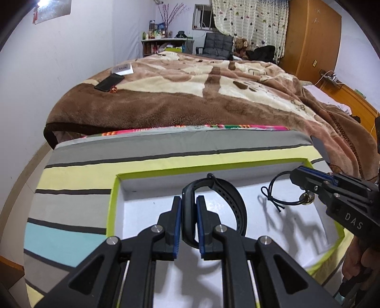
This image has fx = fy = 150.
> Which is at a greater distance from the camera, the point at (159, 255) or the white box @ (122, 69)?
The farther one is the white box @ (122, 69).
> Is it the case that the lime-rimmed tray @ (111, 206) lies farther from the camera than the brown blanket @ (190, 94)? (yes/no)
no
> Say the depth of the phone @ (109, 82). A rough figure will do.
Looks like 52 centimetres.
